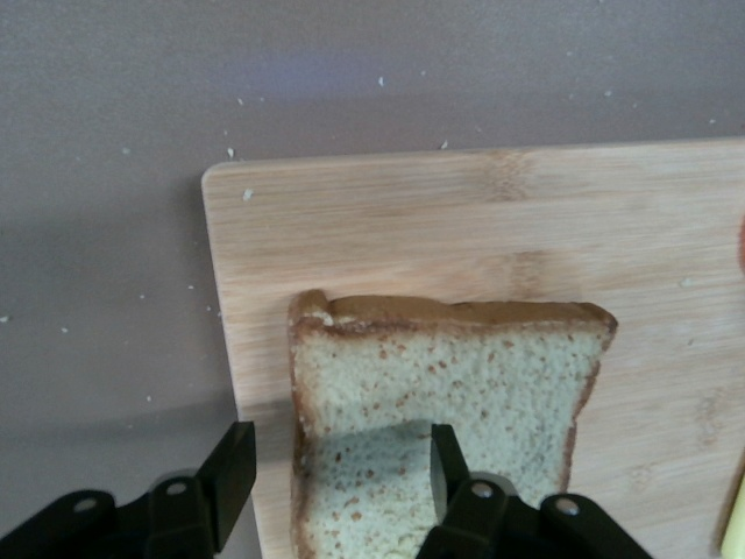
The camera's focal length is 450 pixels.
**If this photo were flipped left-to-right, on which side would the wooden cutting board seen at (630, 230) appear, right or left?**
left

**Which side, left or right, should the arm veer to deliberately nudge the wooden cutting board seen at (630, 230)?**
right

